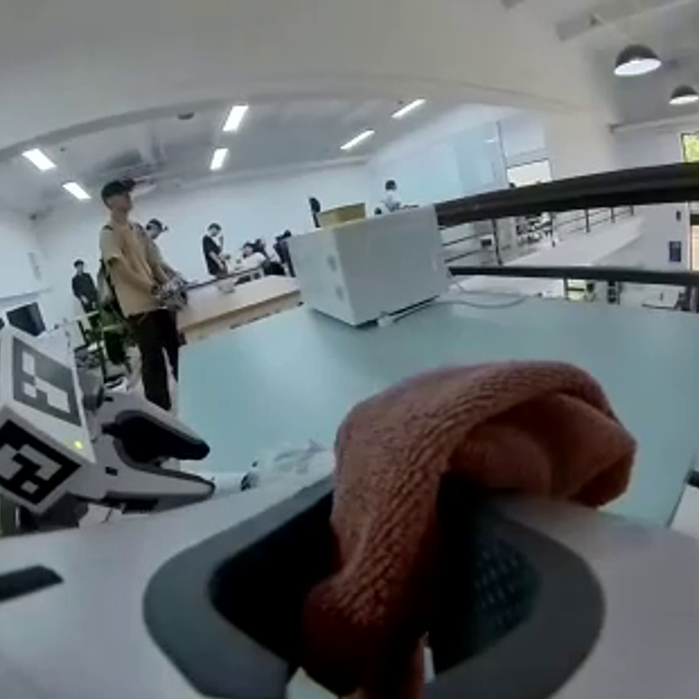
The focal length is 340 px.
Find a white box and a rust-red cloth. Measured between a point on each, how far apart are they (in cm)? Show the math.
White box: at (382, 264), depth ≈ 81.0 cm
Rust-red cloth: at (537, 429), depth ≈ 9.5 cm
Difference in the image plane ≈ 15.0 cm
Depth difference = 81.0 - 9.5 = 71.5 cm
Total distance = sqrt(difference in the image plane^2 + depth difference^2) = sqrt(15.0^2 + 71.5^2) = 73.1 cm
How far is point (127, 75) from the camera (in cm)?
180.0
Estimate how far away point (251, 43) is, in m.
2.230
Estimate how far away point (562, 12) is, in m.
3.500
